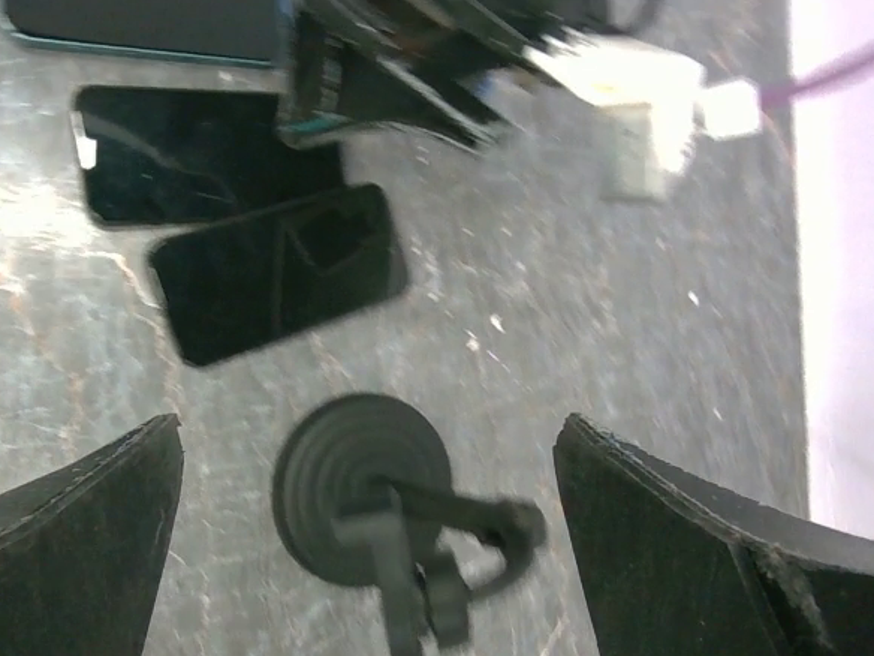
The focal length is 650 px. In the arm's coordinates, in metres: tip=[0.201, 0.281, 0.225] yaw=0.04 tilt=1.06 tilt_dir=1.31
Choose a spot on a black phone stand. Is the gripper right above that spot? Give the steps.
Black phone stand: at (344, 451)
Going straight down, the gripper lands at: (182, 419)
Error right in the picture ≈ 0.086 m
Error up in the picture ≈ -0.018 m
Picture right, in the arm's axes = (cos(yaw), sin(yaw)) = (cos(0.04), sin(0.04)) = (0.999, 0.040)
Picture up, in the arm's axes = (-sin(yaw), cos(yaw)) = (-0.040, 0.999)
Move = error right * picture right + error up * picture up = 0.086 * (0.999, 0.040) + (-0.018) * (-0.040, 0.999) = (0.087, -0.015) m
Goal = tip + move = (0.201, 0.281) + (0.087, -0.015) = (0.288, 0.266) m
Distance to move = sqrt(0.087^2 + (-0.015)^2) = 0.088 m
Lined up (within 0.02 m)? 0.088 >= 0.02, so no
